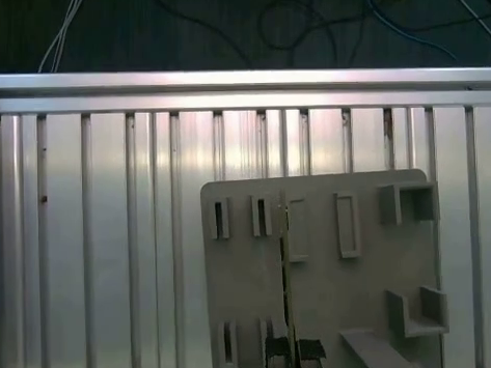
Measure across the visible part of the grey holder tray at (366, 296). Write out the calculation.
True size ≈ 20.6 cm
Edge pixels: (209, 295), (436, 280)
Apparent size = sqrt((436 - 209)^2 + (295 - 280)^2) = 227 px
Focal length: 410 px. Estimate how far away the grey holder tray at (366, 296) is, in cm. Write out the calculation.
Distance from the camera = focal length * true size / apparent size = 410 * 20.6 / 227 = 37.2 cm
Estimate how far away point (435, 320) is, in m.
0.344
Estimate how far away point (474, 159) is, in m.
0.389
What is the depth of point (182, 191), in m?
0.374
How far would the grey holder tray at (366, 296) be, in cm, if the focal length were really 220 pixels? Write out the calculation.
Distance from the camera = focal length * true size / apparent size = 220 * 20.6 / 227 = 20.0 cm
